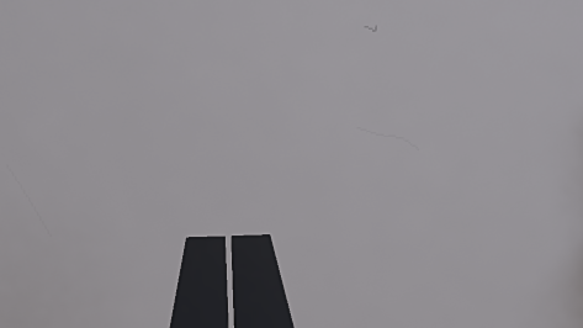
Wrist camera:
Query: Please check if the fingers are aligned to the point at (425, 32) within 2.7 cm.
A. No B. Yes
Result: A
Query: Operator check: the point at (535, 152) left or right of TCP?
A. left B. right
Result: B
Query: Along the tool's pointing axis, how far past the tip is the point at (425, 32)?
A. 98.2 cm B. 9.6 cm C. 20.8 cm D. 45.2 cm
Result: B
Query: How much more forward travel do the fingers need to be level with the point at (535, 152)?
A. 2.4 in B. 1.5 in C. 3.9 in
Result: C
